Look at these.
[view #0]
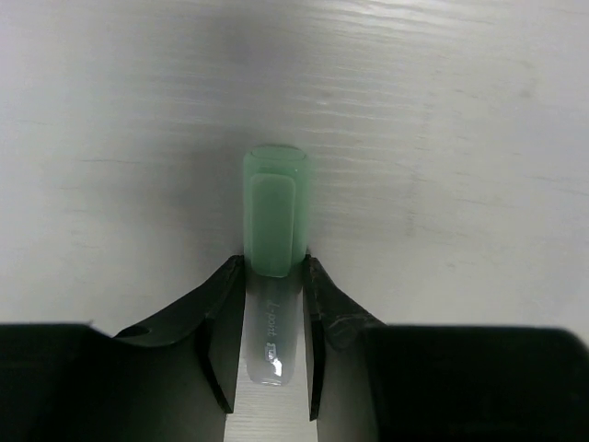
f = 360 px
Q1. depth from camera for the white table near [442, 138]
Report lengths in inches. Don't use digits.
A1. Five inches.

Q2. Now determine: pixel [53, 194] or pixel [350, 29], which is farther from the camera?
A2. Pixel [53, 194].

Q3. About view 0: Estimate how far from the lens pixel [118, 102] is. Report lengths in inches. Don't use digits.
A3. Five inches.

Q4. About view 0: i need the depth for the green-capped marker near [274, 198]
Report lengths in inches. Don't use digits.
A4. Five inches.

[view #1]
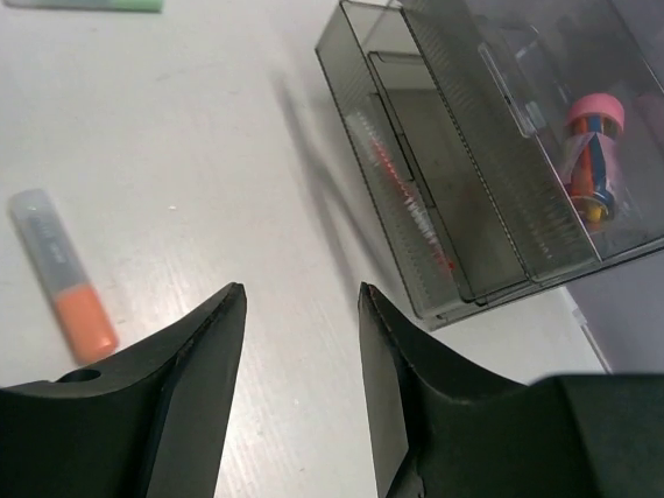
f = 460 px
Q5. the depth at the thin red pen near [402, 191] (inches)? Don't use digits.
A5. Thirteen inches.

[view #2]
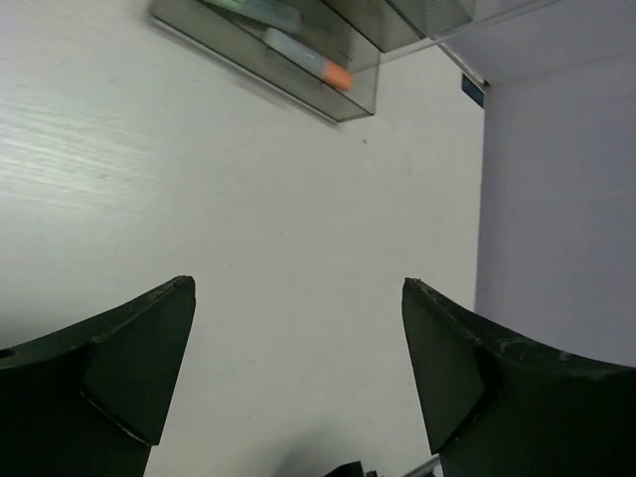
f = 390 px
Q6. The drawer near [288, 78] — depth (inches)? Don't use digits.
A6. Sixteen inches.

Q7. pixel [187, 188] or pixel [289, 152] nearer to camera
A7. Pixel [187, 188].

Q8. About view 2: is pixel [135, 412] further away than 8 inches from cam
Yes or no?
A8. No.

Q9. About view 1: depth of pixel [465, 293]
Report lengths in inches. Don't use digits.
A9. Twelve inches.

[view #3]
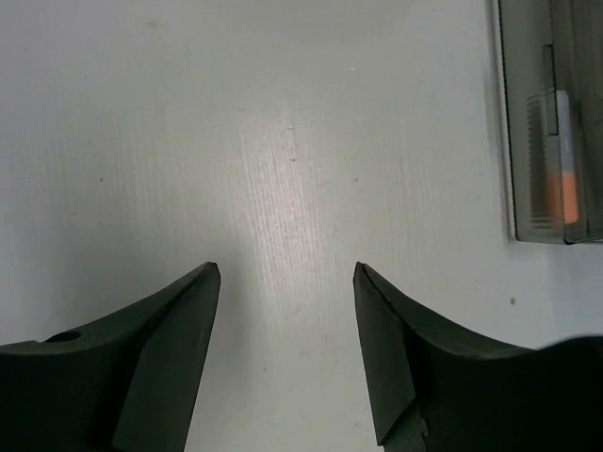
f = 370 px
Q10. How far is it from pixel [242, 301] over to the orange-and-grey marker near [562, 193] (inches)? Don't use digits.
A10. Eleven inches.

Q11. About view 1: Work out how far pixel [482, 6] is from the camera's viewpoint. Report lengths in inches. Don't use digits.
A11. Fifteen inches.

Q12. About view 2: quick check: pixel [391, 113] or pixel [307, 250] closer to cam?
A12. Pixel [307, 250].

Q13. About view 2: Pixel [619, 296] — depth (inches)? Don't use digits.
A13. Twenty-five inches.

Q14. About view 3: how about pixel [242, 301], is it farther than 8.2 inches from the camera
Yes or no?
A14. Yes.

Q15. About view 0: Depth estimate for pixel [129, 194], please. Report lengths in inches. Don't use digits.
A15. Five inches.

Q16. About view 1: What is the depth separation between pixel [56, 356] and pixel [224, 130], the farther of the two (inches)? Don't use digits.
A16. Four inches.

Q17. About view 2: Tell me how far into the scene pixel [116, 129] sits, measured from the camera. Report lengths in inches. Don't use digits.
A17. Twelve inches.

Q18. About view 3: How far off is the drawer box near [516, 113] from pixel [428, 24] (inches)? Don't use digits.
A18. Four inches.

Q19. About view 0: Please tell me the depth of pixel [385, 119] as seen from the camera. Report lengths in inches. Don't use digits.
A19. Five inches.

